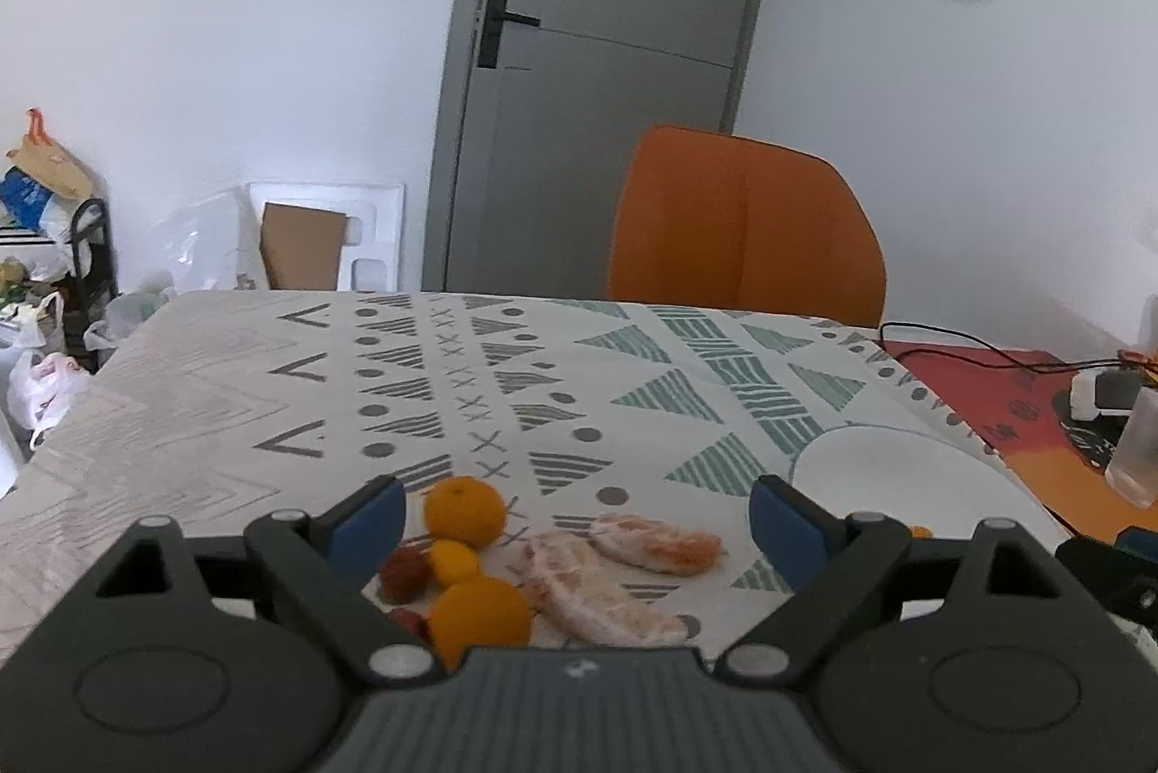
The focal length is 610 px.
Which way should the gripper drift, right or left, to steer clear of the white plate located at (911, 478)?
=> left
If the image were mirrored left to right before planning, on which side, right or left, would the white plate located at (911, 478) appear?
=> left
